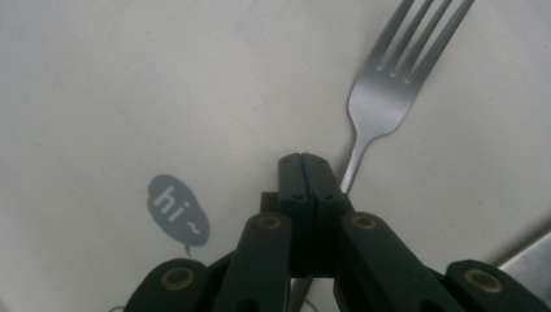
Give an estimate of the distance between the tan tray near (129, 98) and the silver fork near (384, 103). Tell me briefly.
That's roughly 10.1 cm.
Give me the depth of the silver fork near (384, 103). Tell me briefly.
It's about 11.2 cm away.
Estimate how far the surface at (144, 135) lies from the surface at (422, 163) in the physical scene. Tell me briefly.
11.1 cm
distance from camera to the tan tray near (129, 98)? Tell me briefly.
Maybe 11.2 cm.
